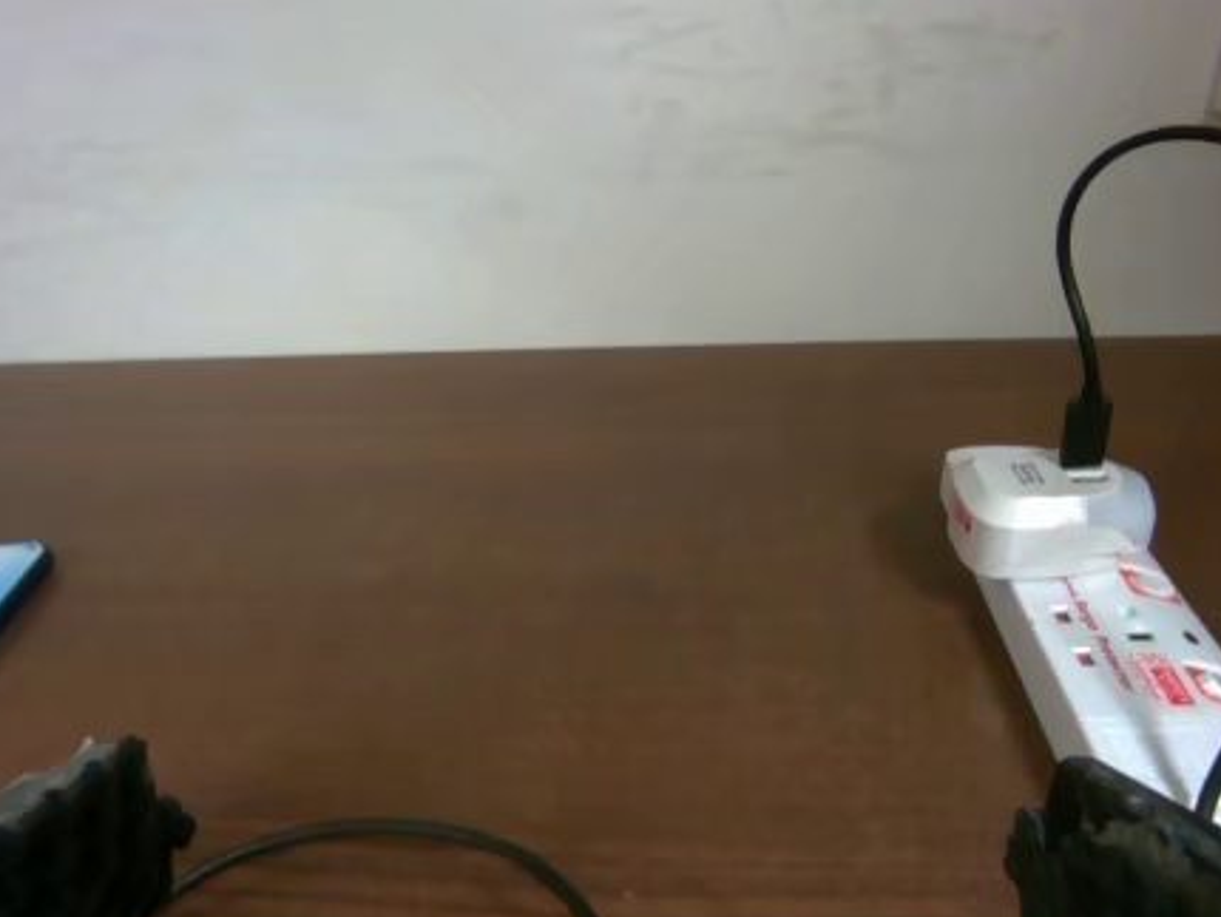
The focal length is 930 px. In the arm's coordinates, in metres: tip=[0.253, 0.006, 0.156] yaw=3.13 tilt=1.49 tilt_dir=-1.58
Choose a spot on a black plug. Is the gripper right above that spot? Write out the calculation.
Black plug: at (1091, 435)
Where the gripper would land: below the image
Gap right in the image ≈ 0.177 m
Gap up in the image ≈ 0.242 m
Image right, in the arm's axes = (cos(yaw), sin(yaw)) = (cos(3.13), sin(3.13)) = (-1.000, 0.012)
Image up, in the arm's axes = (-sin(yaw), cos(yaw)) = (-0.012, -1.000)
Move = gap right × image right + gap up × image up = 0.177 × (-1.000, 0.012) + 0.242 × (-0.012, -1.000) = (-0.180, -0.240) m
Goal = tip + move = (0.253, 0.006) + (-0.180, -0.240) = (0.073, -0.234) m
Distance to move = √((-0.180)² + (-0.240)²) = 0.300 m
Lined up (within 0.02 m)? 0.300 ≥ 0.02, so no
